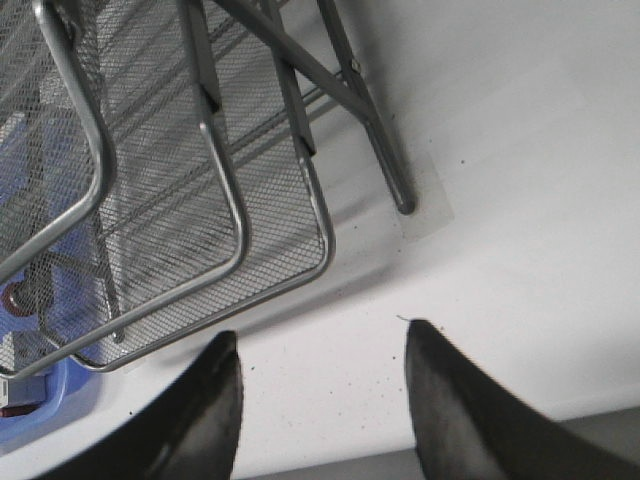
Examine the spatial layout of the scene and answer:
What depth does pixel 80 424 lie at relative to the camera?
0.45 m

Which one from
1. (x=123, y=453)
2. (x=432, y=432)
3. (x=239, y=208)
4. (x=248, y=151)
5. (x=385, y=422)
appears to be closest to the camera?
(x=123, y=453)

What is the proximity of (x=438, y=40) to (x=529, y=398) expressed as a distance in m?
0.19

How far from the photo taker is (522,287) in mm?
232

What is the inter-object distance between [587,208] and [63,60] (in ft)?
0.70

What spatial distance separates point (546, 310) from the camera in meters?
0.22

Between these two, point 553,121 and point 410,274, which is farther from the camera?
point 410,274

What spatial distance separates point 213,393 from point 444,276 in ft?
0.62

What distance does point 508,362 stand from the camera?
0.757 ft

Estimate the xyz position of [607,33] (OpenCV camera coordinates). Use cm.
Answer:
(13.3, -8.9, 22.7)

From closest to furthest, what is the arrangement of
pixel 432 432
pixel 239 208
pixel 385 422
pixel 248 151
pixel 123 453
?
pixel 123 453
pixel 432 432
pixel 239 208
pixel 385 422
pixel 248 151

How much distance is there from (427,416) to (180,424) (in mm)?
46

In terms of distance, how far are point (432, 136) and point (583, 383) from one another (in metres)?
0.14

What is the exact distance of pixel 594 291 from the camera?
0.701ft

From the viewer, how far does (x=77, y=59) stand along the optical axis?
149mm

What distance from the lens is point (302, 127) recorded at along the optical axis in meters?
0.23

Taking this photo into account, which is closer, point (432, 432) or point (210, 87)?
point (432, 432)

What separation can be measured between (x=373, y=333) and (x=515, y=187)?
4.26 inches

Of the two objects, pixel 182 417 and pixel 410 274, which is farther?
pixel 410 274

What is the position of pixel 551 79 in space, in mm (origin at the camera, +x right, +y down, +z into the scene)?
(113, -72, 239)

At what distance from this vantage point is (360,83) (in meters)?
0.29

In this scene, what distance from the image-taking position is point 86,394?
447mm

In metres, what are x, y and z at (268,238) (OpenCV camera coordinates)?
(-0.033, 0.007, 0.330)
